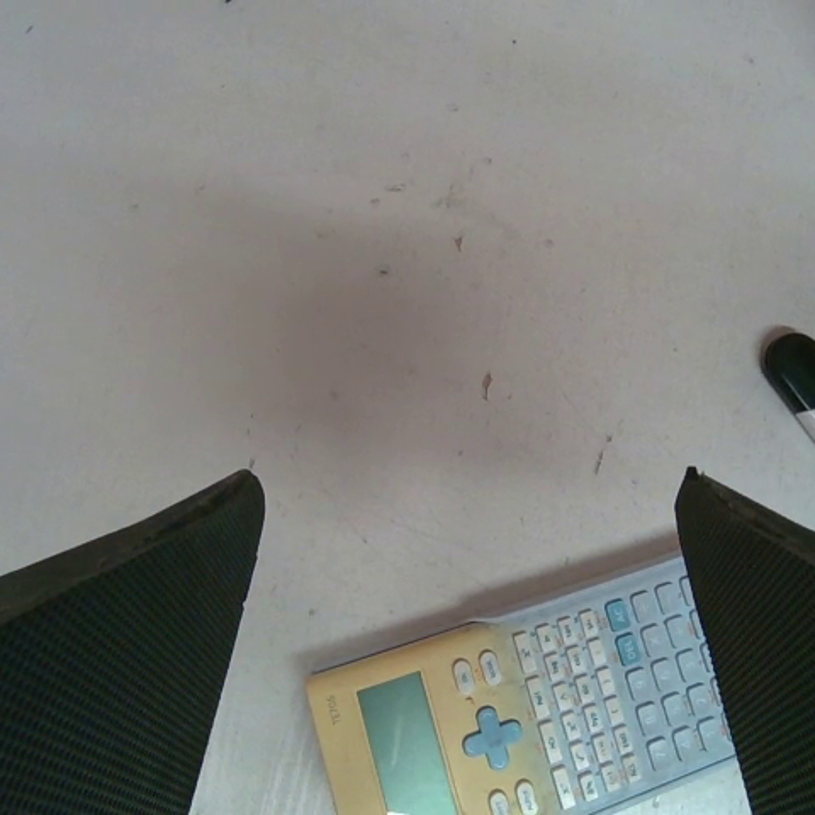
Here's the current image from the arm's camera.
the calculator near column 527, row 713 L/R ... Right
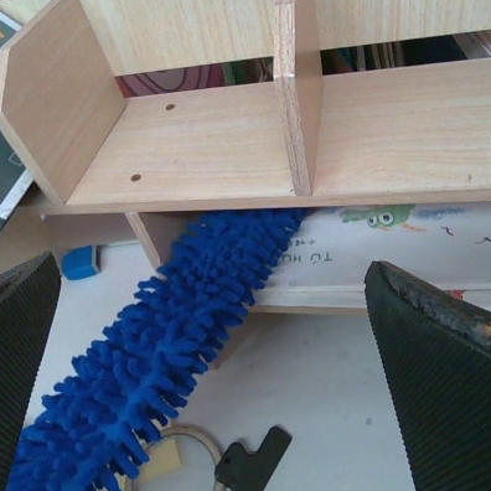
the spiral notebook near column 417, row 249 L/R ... Right
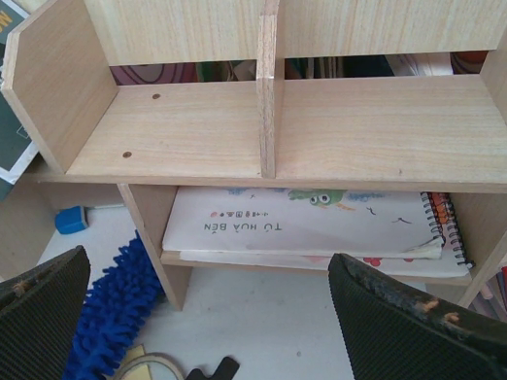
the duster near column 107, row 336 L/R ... Left
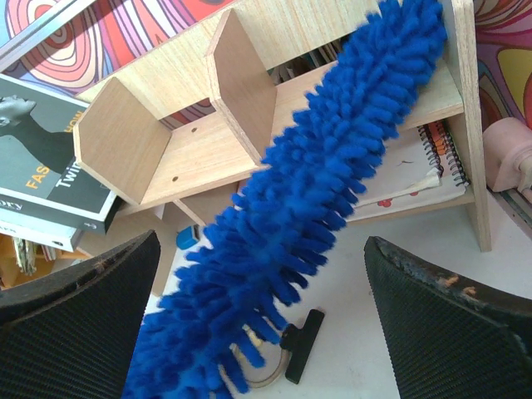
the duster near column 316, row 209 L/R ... Right
